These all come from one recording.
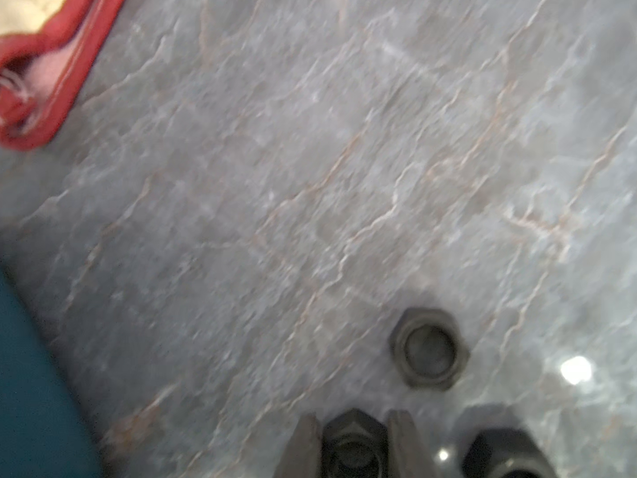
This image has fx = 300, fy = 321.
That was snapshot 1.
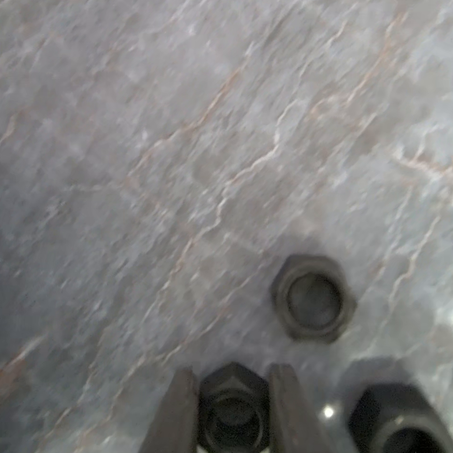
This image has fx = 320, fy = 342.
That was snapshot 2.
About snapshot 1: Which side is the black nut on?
right
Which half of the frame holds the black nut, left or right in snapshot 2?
right
